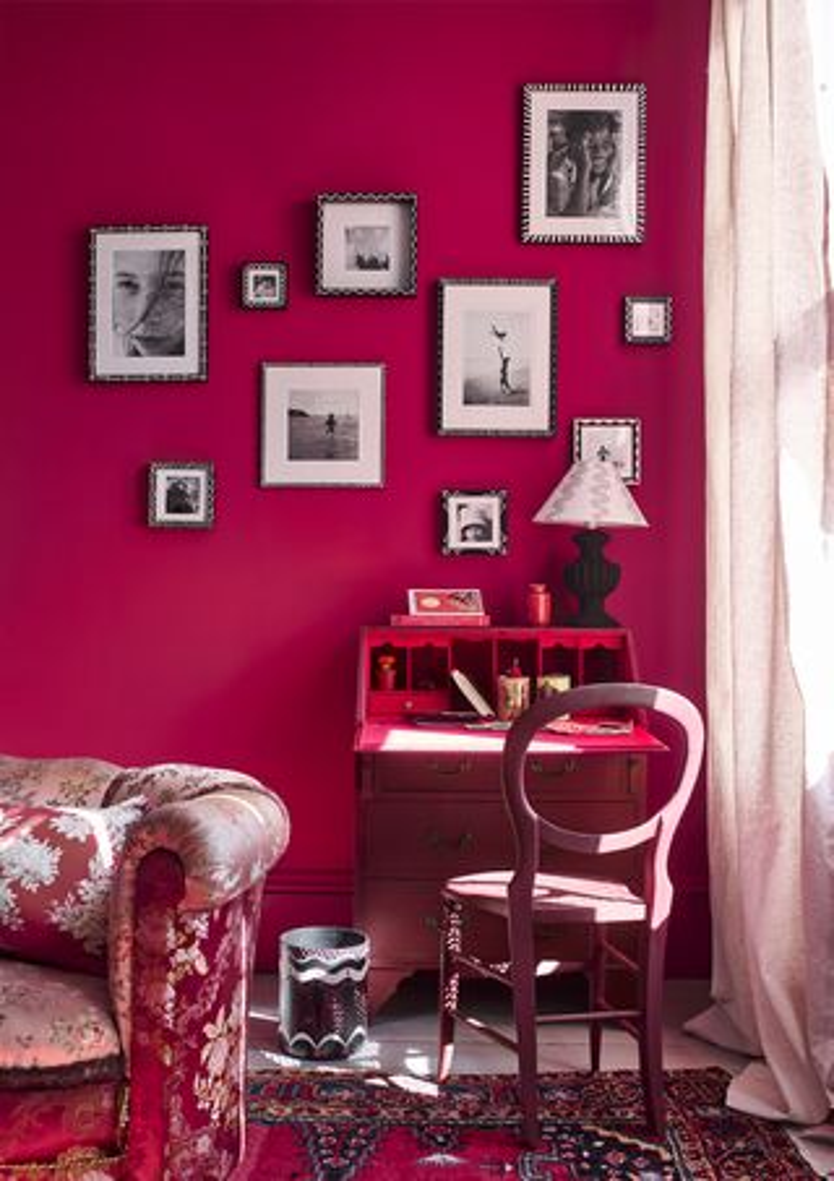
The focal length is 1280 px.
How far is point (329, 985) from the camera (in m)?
3.152
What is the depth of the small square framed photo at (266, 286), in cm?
384.6
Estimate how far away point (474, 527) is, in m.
3.854
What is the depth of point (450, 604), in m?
3.758
